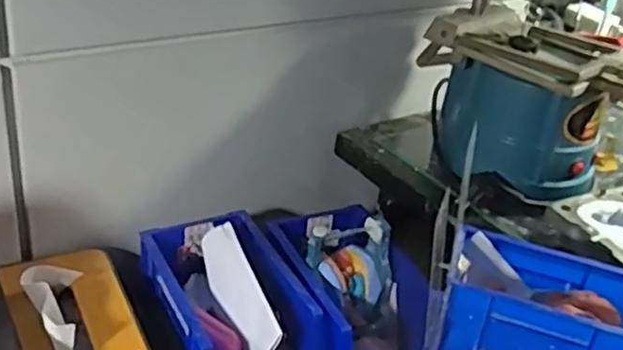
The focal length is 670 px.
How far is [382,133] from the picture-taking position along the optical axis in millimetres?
913

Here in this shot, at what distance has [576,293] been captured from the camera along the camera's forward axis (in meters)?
0.594

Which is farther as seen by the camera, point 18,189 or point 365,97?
point 365,97

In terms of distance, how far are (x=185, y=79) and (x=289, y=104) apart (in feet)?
0.526

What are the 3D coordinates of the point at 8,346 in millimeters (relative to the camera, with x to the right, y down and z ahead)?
(-242, 137, 541)

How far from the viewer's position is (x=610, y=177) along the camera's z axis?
0.858m

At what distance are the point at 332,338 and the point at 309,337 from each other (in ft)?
0.092

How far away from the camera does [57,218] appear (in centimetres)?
75.1

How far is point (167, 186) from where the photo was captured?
0.826 meters

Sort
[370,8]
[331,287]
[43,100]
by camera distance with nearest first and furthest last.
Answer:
[43,100] < [331,287] < [370,8]

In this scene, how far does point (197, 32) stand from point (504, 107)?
36.0 centimetres

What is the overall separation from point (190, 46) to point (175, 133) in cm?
10.7

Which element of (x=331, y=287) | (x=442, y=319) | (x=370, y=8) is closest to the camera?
(x=442, y=319)

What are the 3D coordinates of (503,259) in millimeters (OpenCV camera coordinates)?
(168, 73, 602)

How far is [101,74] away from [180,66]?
9.5 cm

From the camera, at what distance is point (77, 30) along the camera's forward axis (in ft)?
2.218

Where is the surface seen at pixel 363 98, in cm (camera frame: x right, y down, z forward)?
(7.2, -10.8, 94.1)

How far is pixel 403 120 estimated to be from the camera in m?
0.948

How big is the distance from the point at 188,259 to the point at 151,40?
0.259 meters

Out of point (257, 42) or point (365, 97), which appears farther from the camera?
point (365, 97)

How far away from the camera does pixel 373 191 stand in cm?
99.9

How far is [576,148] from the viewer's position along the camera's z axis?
2.485 feet

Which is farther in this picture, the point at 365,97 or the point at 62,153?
the point at 365,97
